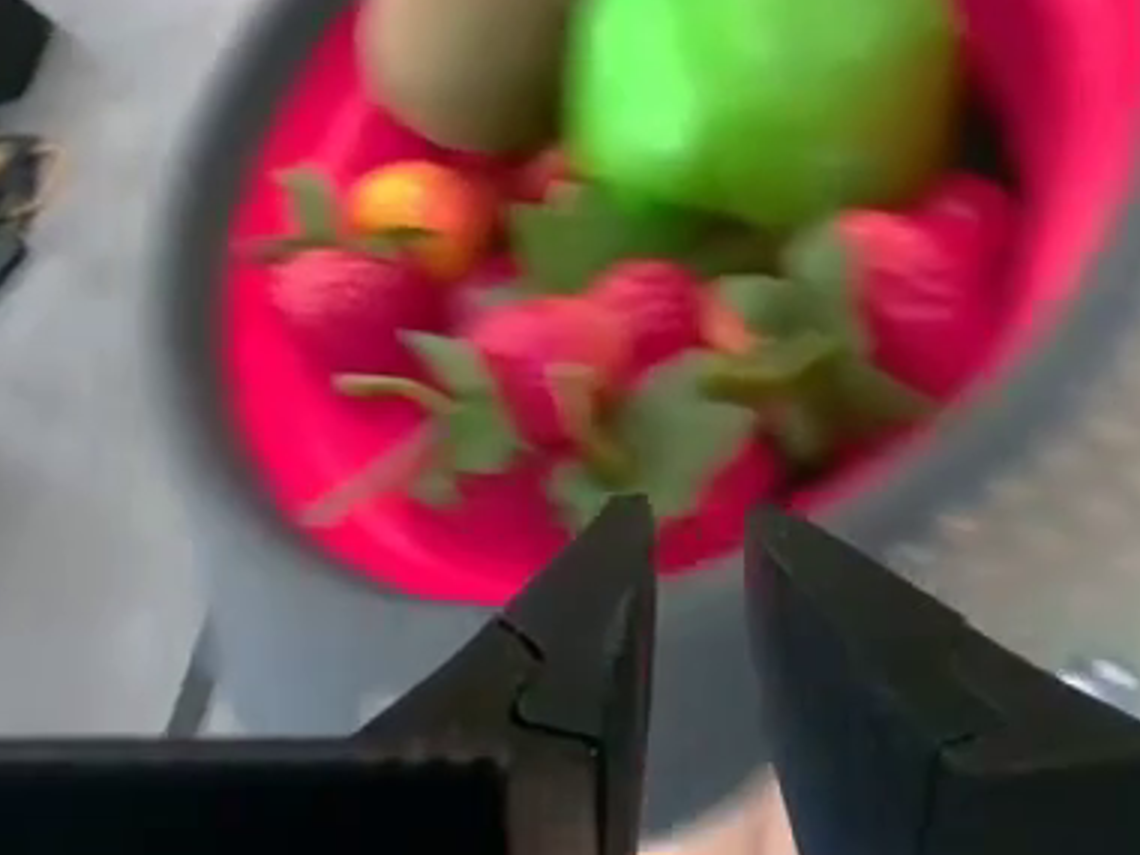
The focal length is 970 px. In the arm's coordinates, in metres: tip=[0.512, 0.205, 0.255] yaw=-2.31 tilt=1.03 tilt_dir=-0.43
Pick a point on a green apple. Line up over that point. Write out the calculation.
Green apple: at (760, 43)
Going straight down, the gripper lands at: (730, 569)
Offset right in the image ≈ 0.013 m
Offset up in the image ≈ 0.090 m
Image right, in the arm's axes = (cos(yaw), sin(yaw)) = (cos(-2.31), sin(-2.31)) = (-0.674, -0.739)
Image up, in the arm's axes = (-sin(yaw), cos(yaw)) = (0.739, -0.674)
Move = offset right · image right + offset up · image up = 0.013 · (-0.674, -0.739) + 0.090 · (0.739, -0.674) = (0.058, -0.070) m
Goal = tip + move = (0.512, 0.205) + (0.058, -0.070) = (0.570, 0.135) m
Length of the move = √(0.058² + (-0.070)²) = 0.091 m
Already lined up (within 0.02 m)? 0.091 ≥ 0.02, so no
